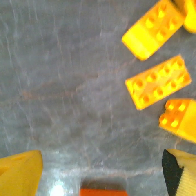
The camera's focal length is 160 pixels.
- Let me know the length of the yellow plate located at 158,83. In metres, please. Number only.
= 0.066
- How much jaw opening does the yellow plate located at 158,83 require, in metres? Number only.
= 0.032
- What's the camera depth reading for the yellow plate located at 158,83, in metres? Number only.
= 0.160
